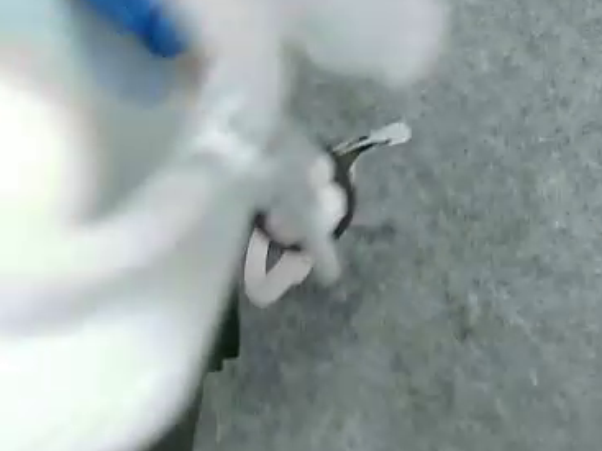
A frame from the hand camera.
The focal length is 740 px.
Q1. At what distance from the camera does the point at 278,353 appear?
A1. 219 millimetres, roughly.

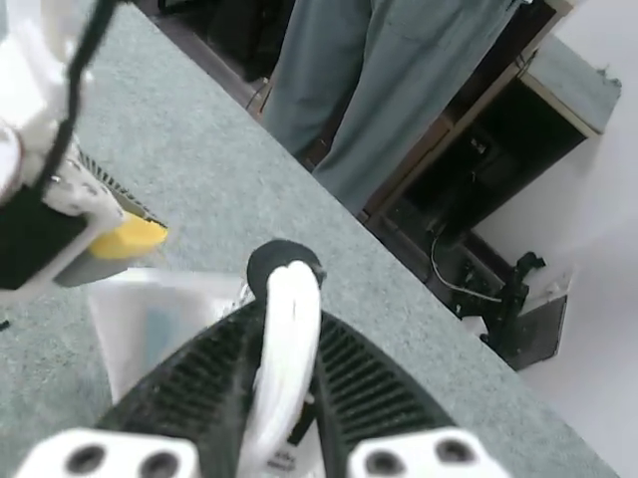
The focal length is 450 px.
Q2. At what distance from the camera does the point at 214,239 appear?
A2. 479 millimetres, roughly.

